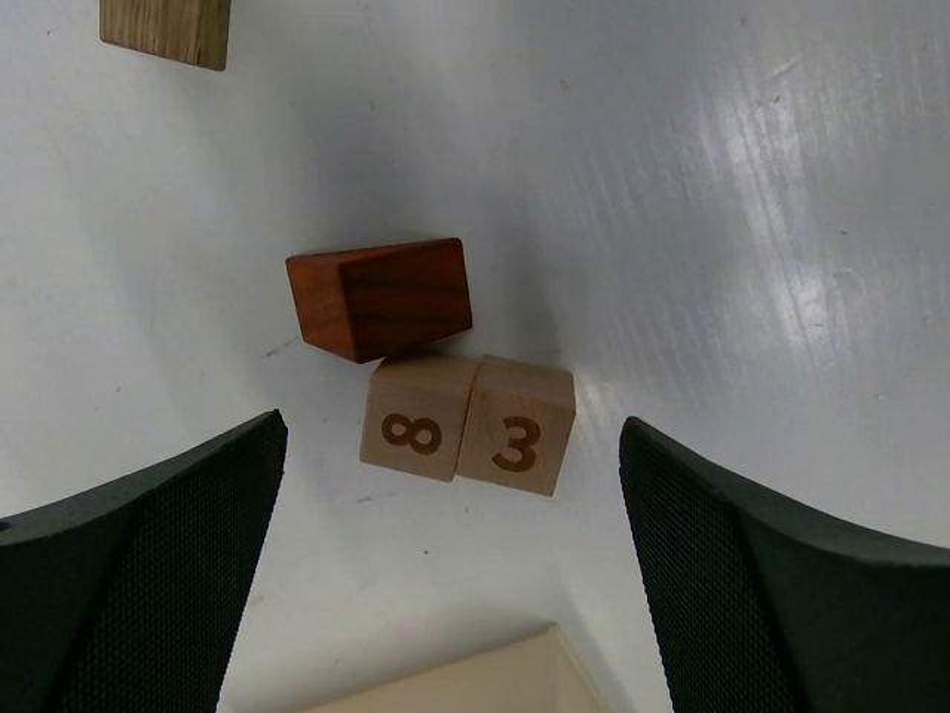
If this photo were rotated 180 degrees, would the small pale block seen at (520, 424) end up to the right or left of the dark brown block seen at (374, 303)?

left

Suppose a detector swapped the horizontal pixel positions of the dark brown block seen at (374, 303) and the small pale block seen at (520, 424), with x growing rightward. Would the x-value it gives the dark brown block seen at (374, 303) be too small or too large?

too large

